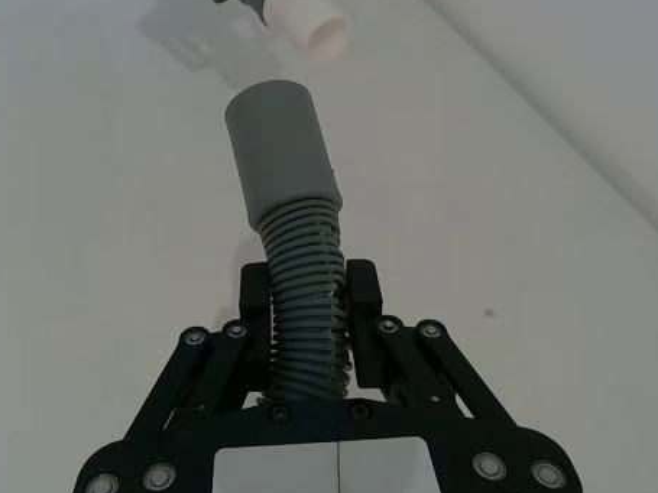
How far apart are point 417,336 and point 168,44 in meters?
0.291

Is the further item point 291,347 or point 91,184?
point 91,184

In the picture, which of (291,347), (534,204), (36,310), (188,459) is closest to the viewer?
(188,459)

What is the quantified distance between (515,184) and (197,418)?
1.012 feet

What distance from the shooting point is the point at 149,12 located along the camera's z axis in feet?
1.207

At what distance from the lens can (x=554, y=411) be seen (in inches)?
11.94

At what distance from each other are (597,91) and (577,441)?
24.9cm

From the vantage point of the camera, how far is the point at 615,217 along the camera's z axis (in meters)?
0.384

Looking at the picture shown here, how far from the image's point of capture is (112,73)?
0.340 metres

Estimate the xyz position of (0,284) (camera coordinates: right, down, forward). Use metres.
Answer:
(-0.159, 0.018, 0.263)

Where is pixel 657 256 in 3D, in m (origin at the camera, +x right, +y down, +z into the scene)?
(0.209, 0.006, 0.376)

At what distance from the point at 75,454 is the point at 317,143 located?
0.554 feet

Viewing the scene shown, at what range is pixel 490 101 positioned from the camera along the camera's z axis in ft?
1.363

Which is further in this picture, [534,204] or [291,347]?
[534,204]

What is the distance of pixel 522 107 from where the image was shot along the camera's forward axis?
0.418 meters

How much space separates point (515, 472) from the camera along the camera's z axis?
107 millimetres

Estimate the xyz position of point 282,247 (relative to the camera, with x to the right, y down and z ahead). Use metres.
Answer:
(-0.013, 0.000, 0.156)

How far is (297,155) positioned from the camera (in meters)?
0.159

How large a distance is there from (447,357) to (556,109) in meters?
0.337

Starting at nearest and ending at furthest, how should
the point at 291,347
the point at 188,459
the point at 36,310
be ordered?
the point at 188,459
the point at 291,347
the point at 36,310

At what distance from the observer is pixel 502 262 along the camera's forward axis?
351 mm

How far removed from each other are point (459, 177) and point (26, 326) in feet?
0.873

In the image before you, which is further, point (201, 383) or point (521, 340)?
point (521, 340)
